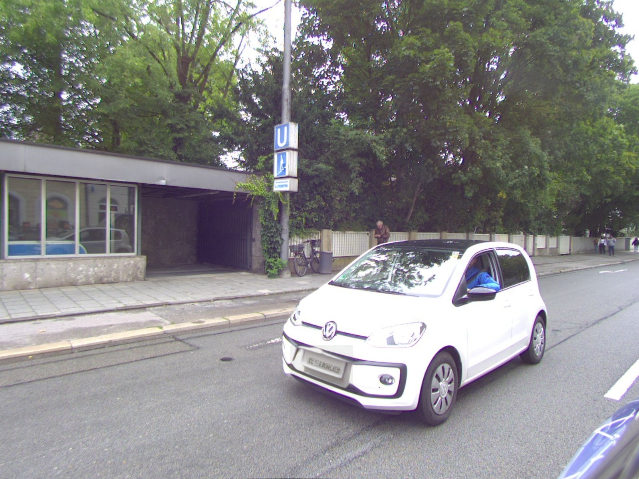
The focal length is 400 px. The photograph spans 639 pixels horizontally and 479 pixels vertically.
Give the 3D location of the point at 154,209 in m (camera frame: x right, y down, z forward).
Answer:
(-6.00, -1.05, 13.96)

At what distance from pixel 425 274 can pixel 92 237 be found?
37.8ft

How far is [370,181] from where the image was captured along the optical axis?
596 inches

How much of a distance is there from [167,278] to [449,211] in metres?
15.1

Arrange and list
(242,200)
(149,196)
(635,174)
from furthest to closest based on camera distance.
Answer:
(635,174) > (149,196) > (242,200)

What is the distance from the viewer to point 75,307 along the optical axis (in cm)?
679

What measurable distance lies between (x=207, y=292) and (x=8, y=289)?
413 centimetres

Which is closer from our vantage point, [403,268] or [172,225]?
[403,268]

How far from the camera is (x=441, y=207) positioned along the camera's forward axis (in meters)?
20.4

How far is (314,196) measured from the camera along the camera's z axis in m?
13.5

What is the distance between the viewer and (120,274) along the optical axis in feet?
31.0

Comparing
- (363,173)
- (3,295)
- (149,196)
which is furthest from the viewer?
(363,173)

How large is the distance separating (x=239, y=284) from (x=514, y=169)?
36.2ft

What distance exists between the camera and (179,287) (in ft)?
31.0

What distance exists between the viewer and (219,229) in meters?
13.7

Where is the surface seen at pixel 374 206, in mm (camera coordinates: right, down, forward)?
(2102, -1250, 15642)

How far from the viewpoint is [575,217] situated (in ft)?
117

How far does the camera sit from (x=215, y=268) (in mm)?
13266

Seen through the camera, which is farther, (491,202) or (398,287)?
(491,202)

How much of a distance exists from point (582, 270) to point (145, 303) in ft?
65.4

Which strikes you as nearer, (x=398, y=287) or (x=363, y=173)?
(x=398, y=287)

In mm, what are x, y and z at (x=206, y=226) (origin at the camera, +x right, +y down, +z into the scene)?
(-4197, -483, 14393)

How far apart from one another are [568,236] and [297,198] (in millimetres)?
29882
